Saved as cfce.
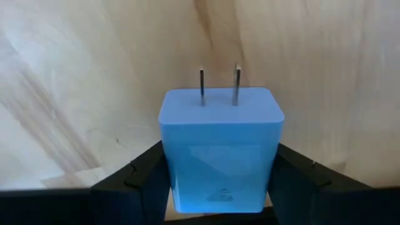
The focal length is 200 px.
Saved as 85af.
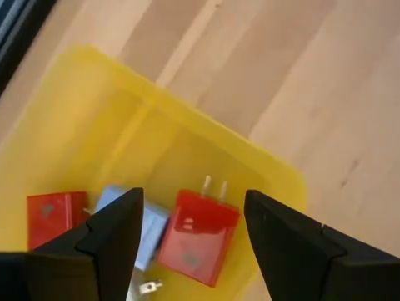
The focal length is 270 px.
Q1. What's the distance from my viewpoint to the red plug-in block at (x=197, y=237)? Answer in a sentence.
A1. Its depth is about 0.186 meters.

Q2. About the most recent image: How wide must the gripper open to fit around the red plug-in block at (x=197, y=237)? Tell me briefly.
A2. Maybe 0.043 meters.

